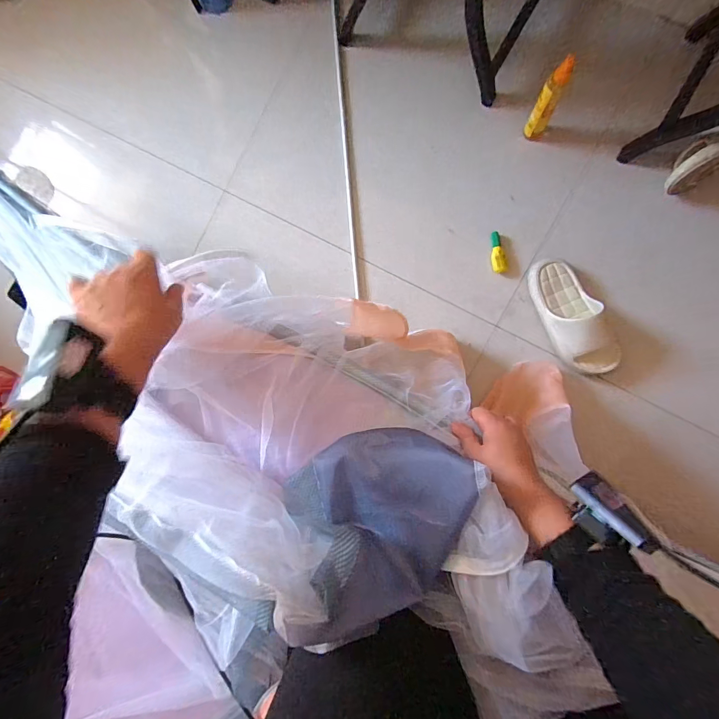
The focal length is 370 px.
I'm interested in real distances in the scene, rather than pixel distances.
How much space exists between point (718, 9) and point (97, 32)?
1.695m

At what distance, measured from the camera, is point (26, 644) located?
21.4cm

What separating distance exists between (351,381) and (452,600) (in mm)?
264

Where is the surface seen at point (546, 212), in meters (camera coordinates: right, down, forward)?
(0.452, -0.356, 0.882)

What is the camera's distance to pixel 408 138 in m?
0.937

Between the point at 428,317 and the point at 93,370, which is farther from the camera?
the point at 428,317

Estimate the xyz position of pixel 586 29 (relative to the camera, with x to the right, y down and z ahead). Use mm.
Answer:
(528, -767, 849)

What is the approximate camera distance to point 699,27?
794 millimetres

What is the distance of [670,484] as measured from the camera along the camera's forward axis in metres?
1.118

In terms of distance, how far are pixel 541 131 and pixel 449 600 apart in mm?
942

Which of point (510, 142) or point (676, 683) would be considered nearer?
point (676, 683)

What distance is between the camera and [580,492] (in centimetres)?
34.2

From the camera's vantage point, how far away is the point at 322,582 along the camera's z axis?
29.5 cm

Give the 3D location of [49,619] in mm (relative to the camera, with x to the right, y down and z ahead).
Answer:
(-196, 164, 231)

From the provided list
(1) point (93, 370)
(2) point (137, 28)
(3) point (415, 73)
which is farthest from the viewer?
(2) point (137, 28)

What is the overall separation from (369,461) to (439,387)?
17.5cm

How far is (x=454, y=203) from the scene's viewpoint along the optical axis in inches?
36.35

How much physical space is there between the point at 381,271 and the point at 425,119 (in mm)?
402

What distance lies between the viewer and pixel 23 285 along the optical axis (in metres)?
0.669

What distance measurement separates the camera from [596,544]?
1.051ft

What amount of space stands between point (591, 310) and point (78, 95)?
1731mm

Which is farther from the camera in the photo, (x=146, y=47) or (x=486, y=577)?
(x=146, y=47)

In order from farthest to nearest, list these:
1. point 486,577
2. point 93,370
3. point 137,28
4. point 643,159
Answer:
1. point 137,28
2. point 643,159
3. point 486,577
4. point 93,370
